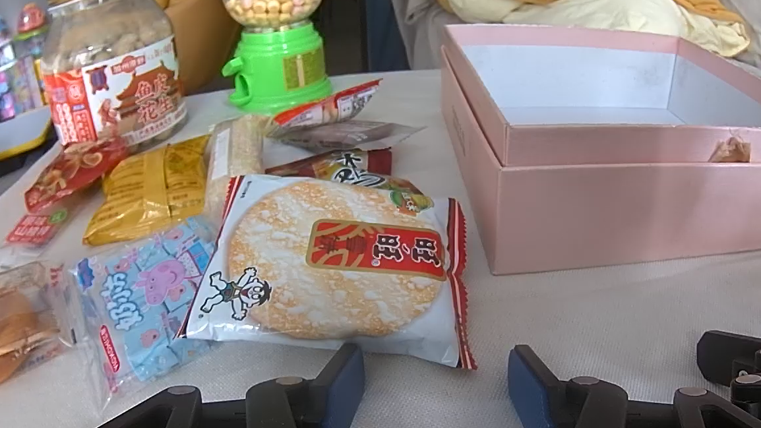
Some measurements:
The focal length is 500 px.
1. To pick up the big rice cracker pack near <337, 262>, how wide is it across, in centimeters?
9.2 centimeters
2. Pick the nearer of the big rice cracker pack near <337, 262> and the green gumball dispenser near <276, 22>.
the big rice cracker pack
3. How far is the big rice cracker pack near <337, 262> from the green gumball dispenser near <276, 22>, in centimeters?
27.3 centimeters
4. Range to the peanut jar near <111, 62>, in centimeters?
28.2 centimeters
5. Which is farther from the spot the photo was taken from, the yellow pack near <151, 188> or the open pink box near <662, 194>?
the yellow pack
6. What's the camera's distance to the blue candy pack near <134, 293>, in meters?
0.172 meters
